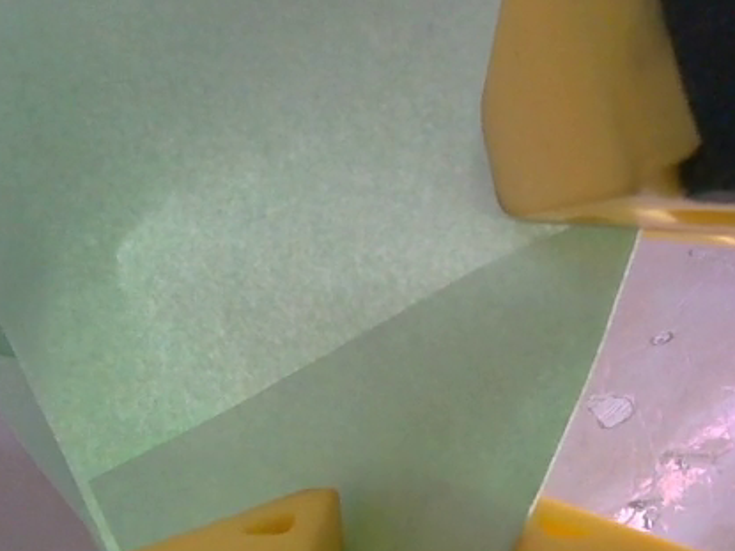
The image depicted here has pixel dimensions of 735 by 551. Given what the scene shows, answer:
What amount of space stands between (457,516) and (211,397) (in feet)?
0.152

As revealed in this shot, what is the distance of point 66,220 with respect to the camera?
124mm

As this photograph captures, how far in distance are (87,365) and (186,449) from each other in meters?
0.023

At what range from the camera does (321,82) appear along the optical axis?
122mm

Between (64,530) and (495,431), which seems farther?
(64,530)

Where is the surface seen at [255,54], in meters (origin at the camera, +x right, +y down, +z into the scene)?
(-0.019, -0.039, 0.123)

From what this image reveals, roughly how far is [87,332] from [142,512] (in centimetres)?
3.2

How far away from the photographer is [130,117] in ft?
0.408

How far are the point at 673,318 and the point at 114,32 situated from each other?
4.46 inches

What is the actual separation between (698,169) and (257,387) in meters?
0.089

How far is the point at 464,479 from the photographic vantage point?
0.100m

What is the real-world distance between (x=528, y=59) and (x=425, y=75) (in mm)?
59

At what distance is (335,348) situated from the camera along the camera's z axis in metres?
0.117

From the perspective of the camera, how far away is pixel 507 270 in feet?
0.381

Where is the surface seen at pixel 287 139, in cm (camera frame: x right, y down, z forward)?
(-1.4, -2.4, 12.2)

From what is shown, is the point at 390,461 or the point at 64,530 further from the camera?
the point at 64,530

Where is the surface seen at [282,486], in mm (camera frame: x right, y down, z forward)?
(-14, 34, 114)

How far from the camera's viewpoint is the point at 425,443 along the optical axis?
0.107m

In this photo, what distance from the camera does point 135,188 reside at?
123 mm

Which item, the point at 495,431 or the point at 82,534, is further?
the point at 82,534

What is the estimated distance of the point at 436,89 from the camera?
0.121 m
